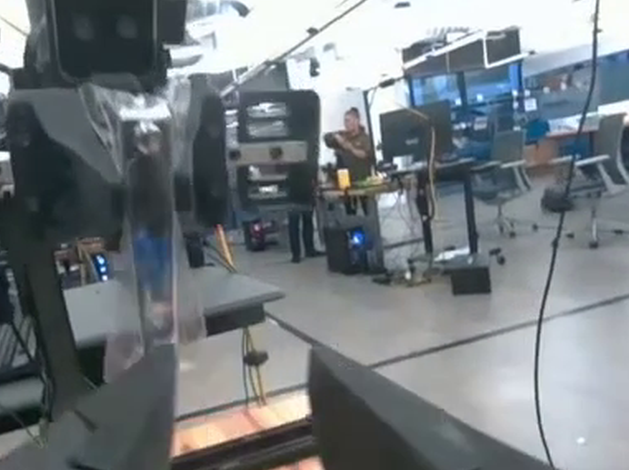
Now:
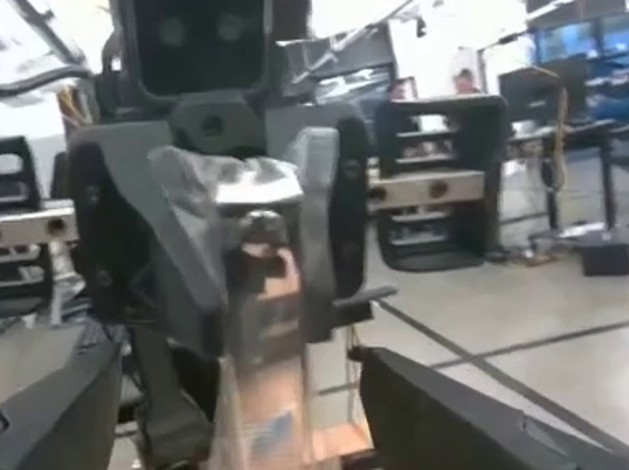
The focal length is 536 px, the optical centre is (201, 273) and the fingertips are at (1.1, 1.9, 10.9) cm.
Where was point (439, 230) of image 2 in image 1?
[282, 188]
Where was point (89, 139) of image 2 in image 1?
[24, 99]
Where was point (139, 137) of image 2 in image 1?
[62, 102]
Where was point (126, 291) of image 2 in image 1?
[49, 215]
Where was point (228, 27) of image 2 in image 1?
[125, 27]
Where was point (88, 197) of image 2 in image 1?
[22, 142]
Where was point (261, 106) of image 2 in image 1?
[150, 85]
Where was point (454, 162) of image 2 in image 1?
[290, 137]
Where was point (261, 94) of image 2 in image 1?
[154, 84]
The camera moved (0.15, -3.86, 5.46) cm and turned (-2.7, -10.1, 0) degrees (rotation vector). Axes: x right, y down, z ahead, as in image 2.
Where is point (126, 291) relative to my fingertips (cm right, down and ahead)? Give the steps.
Match in image 1: (49, 215)
Lens distortion: small
With the camera's turn undone = (49, 215) rotated by (2.7, 10.1, 0) degrees = (147, 192)
Shift in y = 192 - 291 = -99 px
Pixels from centre = 192 - 273 = -81 px
Depth = (focal length * move down - pixels from centre * move ahead) / shift = (536 * (-3.86) - (-81) * 5.46) / (-99) = (-2068.96 - (-442.26)) / (-99) = -1626.7 / (-99) = 16.4 cm
Right of the camera = (x - centre x) * depth / focal length = (126 - 201) * 16.4 / 536 = -2.3 cm
Down from the camera = (y - centre y) * depth / focal length = (291 - 273) * 16.4 / 536 = 0.6 cm
From the fingertips = (right, down, depth) - fingertips = (-2.3, 0.6, 16.4) - (1.1, 1.9, 10.9) = (-3.4, -1.3, 5.5) cm
Between the fingers? no
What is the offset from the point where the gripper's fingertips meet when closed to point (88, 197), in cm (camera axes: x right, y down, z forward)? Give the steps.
Match in image 1: (22, 142)
Lens distortion: small
With the camera's turn undone = (22, 142) rotated by (2.7, 10.1, 0) degrees = (121, 121)
Shift in y = 121 - 197 = -76 px
Pixels from centre = 121 - 273 = -152 px
Depth = (focal length * move down - pixels from centre * move ahead) / shift = (536 * (-3.86) - (-152) * 5.46) / (-76) = (-2068.96 - (-829.92)) / (-76) = -1239.04 / (-76) = 16.3 cm
Right of the camera = (x - centre x) * depth / focal length = (88 - 201) * 16.3 / 536 = -3.4 cm
Down from the camera = (y - centre y) * depth / focal length = (197 - 273) * 16.3 / 536 = -2.3 cm
From the fingertips = (right, down, depth) - fingertips = (-3.4, -2.3, 16.3) - (1.1, 1.9, 10.9) = (-4.5, -4.2, 5.4) cm
Between the fingers? no
